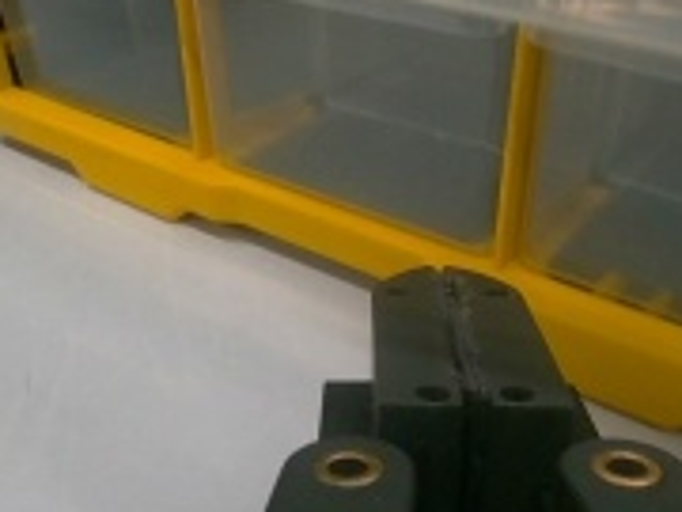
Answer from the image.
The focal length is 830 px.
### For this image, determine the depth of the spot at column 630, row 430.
approx. 21.3 centimetres

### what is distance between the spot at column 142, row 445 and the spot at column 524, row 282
approx. 11.2 centimetres

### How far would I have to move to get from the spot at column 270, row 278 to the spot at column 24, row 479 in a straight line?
approx. 10.5 centimetres

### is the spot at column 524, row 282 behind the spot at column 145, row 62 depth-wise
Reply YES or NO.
NO

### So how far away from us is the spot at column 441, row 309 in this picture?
approx. 11.6 centimetres

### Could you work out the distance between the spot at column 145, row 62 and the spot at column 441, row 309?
approx. 21.4 centimetres

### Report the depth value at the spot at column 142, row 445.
approx. 21.6 centimetres

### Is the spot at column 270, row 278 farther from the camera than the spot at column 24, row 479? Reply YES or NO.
YES

